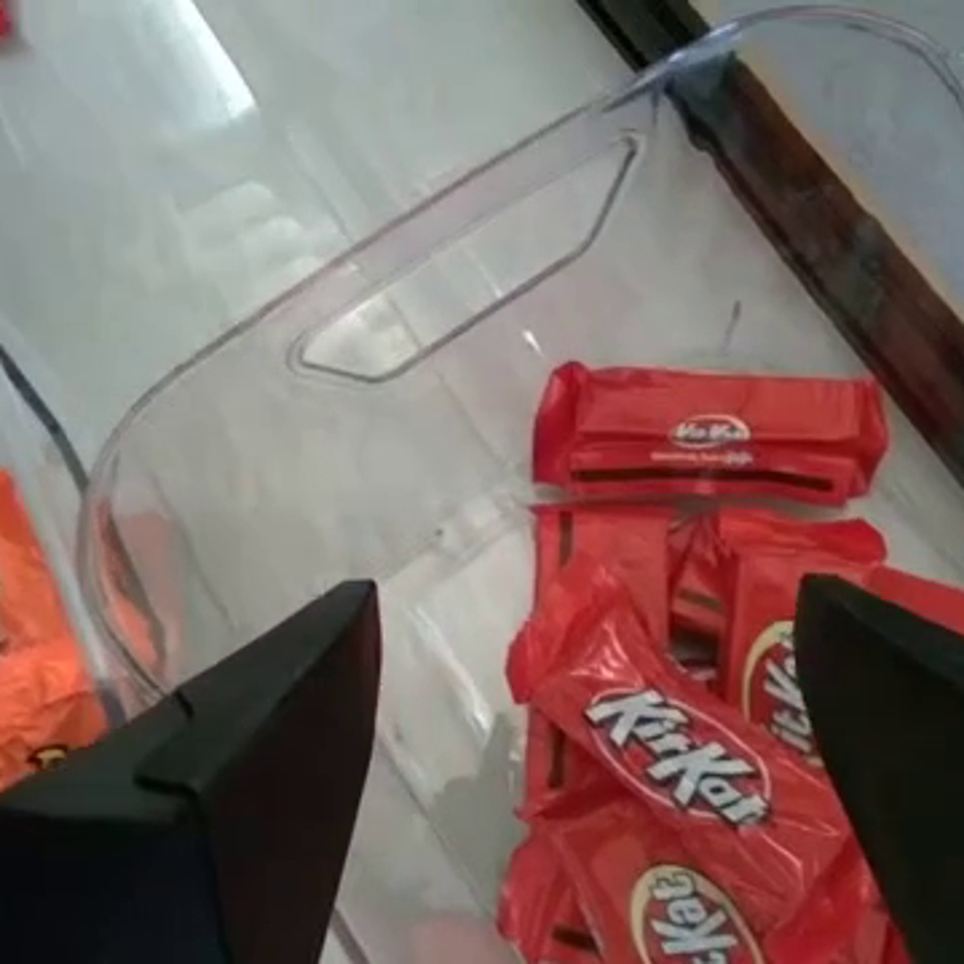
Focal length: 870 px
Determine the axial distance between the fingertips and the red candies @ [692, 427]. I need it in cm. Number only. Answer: 10.7
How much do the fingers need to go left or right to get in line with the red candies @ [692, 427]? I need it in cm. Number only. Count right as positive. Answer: 3.3
